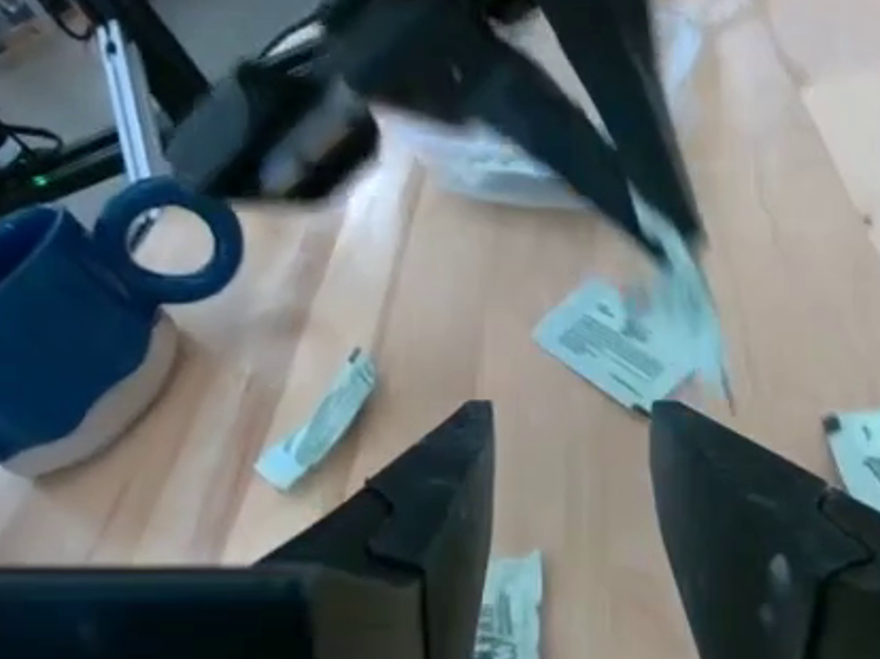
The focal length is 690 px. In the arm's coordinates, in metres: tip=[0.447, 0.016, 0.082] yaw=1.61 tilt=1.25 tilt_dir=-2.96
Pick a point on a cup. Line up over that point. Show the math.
Cup: at (20, 347)
Where the gripper would land: (695, 647)
Error right in the picture ≈ -0.236 m
Error up in the picture ≈ 0.131 m
Picture right, in the arm's axes = (cos(yaw), sin(yaw)) = (cos(1.61), sin(1.61)) = (-0.039, 0.999)
Picture up, in the arm's axes = (-sin(yaw), cos(yaw)) = (-0.999, -0.039)
Move = error right × picture right + error up × picture up = -0.236 × (-0.039, 0.999) + 0.131 × (-0.999, -0.039) = (-0.122, -0.241) m
Target = tip + move = (0.447, 0.016) + (-0.122, -0.241) = (0.325, -0.225) m
Length of the move = √((-0.122)² + (-0.241)²) = 0.270 m
Lined up before moving (within 0.02 m)? 0.270 ≥ 0.02, so no
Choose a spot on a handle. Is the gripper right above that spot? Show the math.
Handle: at (156, 192)
Where the gripper would land: (695, 647)
Error right in the picture ≈ -0.188 m
Error up in the picture ≈ 0.204 m
Picture right, in the arm's axes = (cos(yaw), sin(yaw)) = (cos(1.61), sin(1.61)) = (-0.039, 0.999)
Picture up, in the arm's axes = (-sin(yaw), cos(yaw)) = (-0.999, -0.039)
Move = error right × picture right + error up × picture up = -0.188 × (-0.039, 0.999) + 0.204 × (-0.999, -0.039) = (-0.196, -0.196) m
Target = tip + move = (0.447, 0.016) + (-0.196, -0.196) = (0.251, -0.180) m
Length of the move = √((-0.196)² + (-0.196)²) = 0.277 m
Lined up (within 0.02 m)? 0.277 ≥ 0.02, so no
